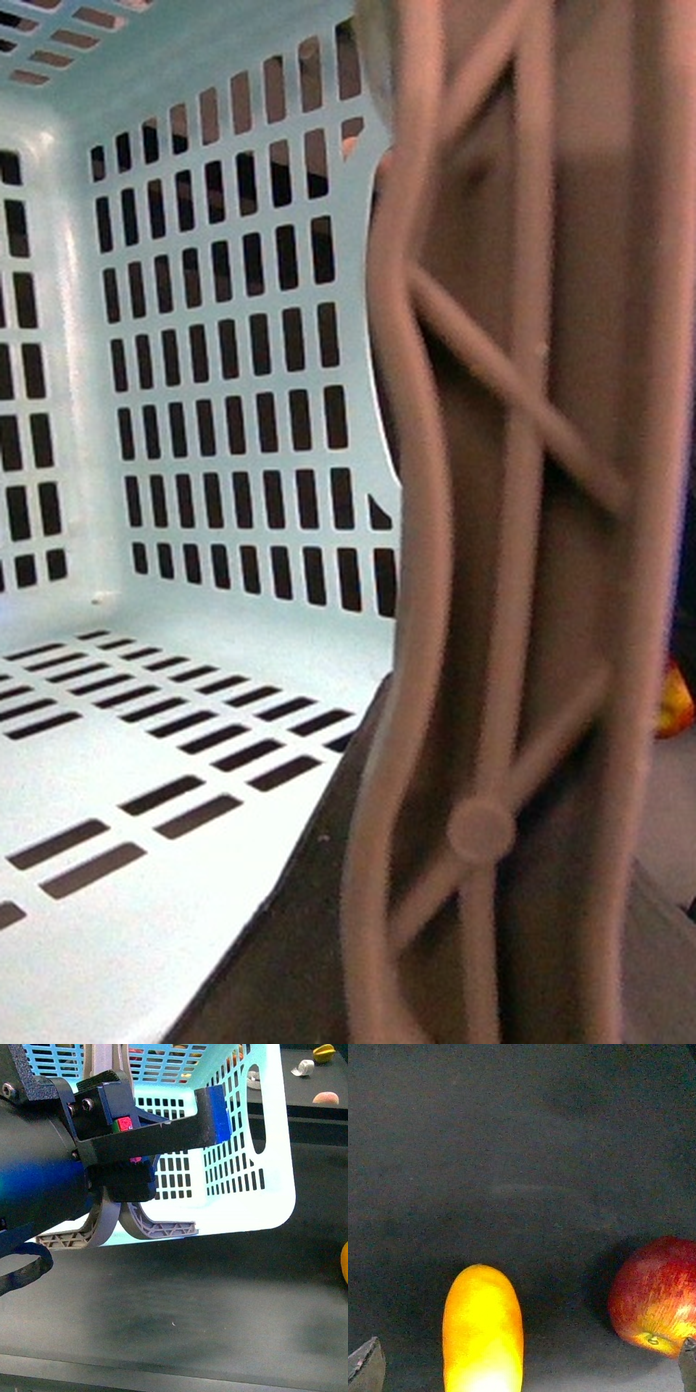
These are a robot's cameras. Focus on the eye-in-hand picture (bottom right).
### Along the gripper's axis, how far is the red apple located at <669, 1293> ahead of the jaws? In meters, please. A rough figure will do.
0.11 m

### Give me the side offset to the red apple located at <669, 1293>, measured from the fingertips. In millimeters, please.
right 100 mm

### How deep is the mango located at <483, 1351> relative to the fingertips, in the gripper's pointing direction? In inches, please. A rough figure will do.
3 in

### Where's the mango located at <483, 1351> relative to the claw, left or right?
left

